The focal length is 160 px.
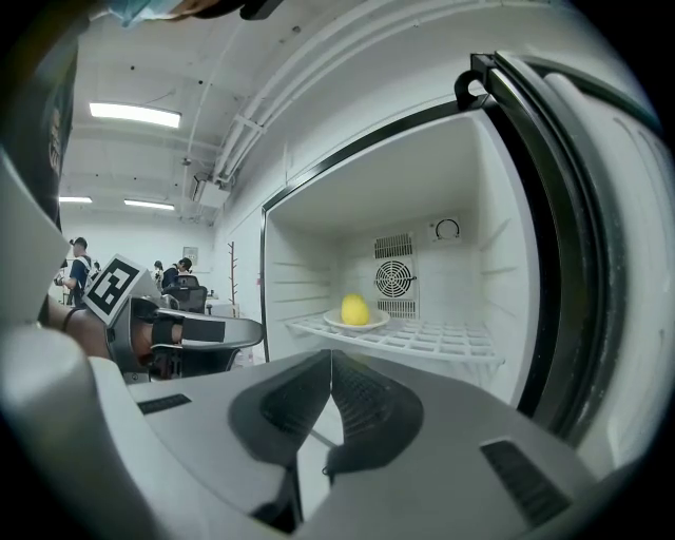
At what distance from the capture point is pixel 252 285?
1.94 metres

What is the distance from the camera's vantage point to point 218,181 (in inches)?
91.98

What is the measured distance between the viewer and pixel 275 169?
1.60m

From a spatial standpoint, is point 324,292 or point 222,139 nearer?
point 324,292

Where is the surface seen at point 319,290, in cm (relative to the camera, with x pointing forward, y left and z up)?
(39.5, 3.2, -5.1)

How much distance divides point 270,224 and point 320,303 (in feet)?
0.72

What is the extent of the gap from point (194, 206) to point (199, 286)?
2.84m

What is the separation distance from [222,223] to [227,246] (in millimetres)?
835

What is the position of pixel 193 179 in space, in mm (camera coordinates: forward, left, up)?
(2169, 2577, 1691)

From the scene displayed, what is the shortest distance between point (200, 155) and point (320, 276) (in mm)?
3068

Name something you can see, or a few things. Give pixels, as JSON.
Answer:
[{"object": "corn", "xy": [354, 309]}]

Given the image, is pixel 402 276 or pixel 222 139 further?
pixel 222 139

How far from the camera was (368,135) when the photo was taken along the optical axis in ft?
0.49

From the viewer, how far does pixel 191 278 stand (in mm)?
1531

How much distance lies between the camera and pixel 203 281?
3.61 m

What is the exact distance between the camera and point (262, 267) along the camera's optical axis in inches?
11.95

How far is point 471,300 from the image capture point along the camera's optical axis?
9.04 inches
